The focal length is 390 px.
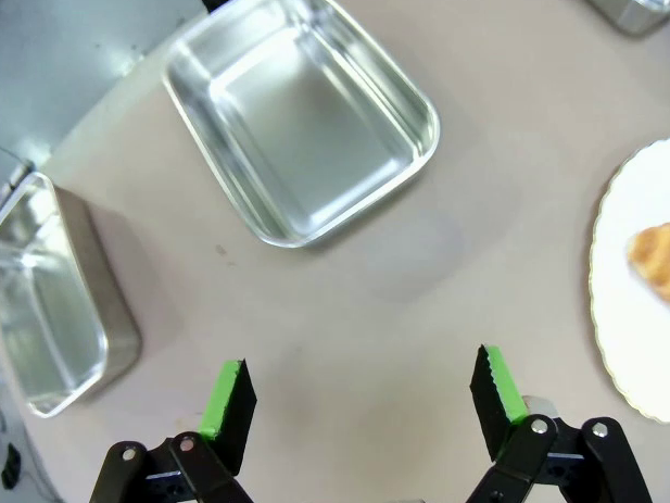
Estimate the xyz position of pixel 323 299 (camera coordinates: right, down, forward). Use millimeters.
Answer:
(-8, 32, 265)

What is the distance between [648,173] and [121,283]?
0.425 m

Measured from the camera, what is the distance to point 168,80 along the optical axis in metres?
0.244

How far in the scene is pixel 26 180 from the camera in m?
0.267

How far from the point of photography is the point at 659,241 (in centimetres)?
20.1

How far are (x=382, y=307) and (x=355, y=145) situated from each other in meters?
0.112

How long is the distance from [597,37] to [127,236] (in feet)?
1.445

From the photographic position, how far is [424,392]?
0.246 m

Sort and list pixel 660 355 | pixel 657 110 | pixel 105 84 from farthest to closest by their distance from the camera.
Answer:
pixel 105 84 → pixel 657 110 → pixel 660 355

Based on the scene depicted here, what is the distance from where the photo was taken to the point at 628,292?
21.9 centimetres

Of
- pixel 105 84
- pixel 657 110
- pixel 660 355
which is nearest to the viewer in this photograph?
pixel 660 355

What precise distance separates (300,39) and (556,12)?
227 mm

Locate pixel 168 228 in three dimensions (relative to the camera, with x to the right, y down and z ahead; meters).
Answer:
(-0.130, -0.018, 0.291)

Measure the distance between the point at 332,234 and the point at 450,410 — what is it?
0.472 ft

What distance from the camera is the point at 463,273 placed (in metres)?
0.252

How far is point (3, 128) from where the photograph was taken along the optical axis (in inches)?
50.22

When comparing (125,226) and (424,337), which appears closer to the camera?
(424,337)

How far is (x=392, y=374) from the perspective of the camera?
0.252 m

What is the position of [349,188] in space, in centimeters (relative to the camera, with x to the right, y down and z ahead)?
(0.9, -4.2, 26.1)

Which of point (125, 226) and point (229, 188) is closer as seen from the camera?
point (229, 188)

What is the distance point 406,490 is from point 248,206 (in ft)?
0.723

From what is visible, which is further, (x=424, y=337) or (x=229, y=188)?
(x=424, y=337)

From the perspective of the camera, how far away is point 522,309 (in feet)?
0.794
